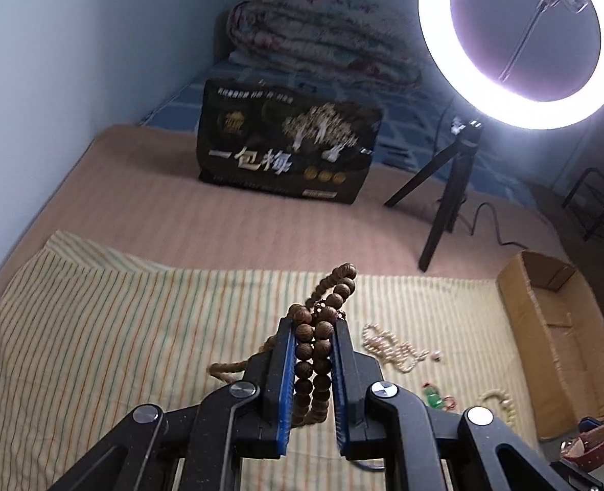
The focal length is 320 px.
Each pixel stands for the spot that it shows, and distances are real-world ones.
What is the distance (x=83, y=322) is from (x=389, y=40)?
1091 mm

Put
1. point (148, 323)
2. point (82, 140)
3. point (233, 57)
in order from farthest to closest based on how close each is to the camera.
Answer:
point (233, 57), point (82, 140), point (148, 323)

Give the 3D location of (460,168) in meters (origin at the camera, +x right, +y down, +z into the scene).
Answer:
(0.197, -0.097, 0.352)

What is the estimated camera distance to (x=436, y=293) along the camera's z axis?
0.37 meters

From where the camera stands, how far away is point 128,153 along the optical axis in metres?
0.45

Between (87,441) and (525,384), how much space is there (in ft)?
1.52

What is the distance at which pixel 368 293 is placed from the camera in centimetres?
34.9

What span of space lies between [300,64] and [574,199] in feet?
7.04

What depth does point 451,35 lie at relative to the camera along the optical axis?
250mm

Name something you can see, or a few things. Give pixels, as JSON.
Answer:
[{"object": "long brown wooden bead necklace", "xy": [316, 361]}]

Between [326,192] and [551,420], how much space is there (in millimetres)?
420

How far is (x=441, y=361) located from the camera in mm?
301

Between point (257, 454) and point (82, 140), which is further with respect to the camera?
point (82, 140)

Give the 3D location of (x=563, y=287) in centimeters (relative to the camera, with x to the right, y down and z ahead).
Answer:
(44.6, 7.0, 39.7)

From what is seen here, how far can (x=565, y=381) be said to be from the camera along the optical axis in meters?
0.29

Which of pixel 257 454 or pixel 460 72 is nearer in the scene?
pixel 257 454

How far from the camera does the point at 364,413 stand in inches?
2.74

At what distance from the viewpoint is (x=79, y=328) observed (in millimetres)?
241
